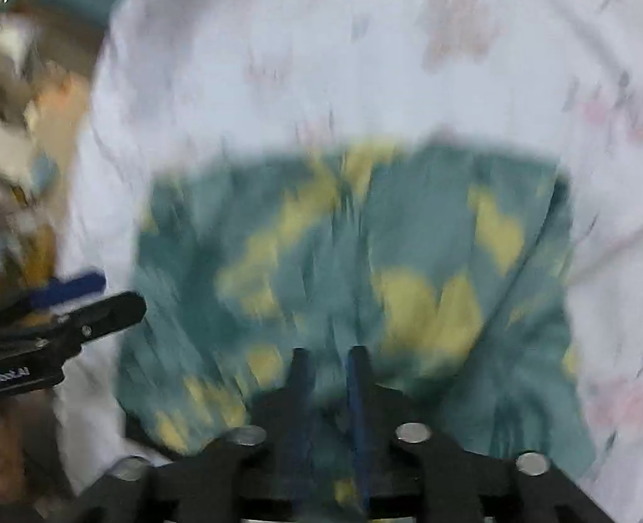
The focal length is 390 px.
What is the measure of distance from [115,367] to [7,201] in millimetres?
1589

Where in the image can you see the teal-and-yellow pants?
(361, 272)

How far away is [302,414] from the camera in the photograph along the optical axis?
9.0 centimetres

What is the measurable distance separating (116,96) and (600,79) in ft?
1.48

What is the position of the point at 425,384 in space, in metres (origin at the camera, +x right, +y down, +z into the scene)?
(0.038, 0.046, 0.136)

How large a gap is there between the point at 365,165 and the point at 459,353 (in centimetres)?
10.4

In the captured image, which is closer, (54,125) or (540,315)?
(540,315)

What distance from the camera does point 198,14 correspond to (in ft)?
1.07

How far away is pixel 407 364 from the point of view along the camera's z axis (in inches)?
5.49

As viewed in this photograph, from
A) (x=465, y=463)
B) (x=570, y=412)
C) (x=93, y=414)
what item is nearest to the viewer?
(x=465, y=463)

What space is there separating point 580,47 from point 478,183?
0.11 meters

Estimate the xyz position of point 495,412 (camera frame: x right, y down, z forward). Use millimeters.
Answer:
(64, 56, 126)

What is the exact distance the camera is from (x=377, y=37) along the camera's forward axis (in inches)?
8.29

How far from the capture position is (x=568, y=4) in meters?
0.15

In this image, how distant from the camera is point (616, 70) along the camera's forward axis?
5.45 inches

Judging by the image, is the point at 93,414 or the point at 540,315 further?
the point at 93,414

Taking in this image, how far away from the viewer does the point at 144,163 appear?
11.91 inches

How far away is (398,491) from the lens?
65 millimetres
